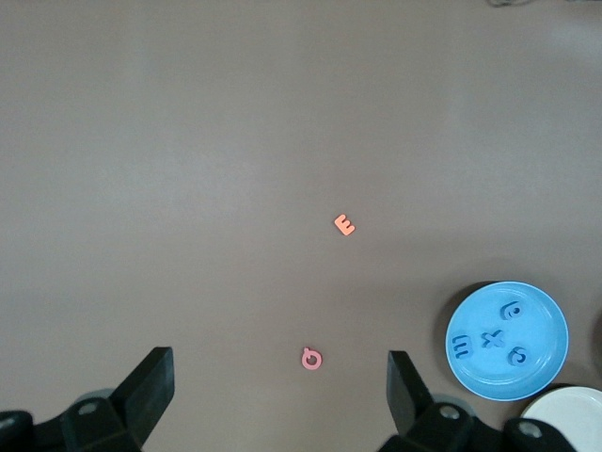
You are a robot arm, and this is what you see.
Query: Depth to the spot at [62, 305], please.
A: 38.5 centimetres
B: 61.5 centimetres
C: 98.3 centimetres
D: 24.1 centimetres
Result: B
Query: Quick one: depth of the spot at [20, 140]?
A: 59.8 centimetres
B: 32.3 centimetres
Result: A
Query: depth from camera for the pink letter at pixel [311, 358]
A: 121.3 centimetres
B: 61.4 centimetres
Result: B
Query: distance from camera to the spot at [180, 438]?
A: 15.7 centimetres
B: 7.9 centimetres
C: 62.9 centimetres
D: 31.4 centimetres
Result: C
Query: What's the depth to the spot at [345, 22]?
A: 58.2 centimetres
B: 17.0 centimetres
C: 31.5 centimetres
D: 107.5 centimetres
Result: A
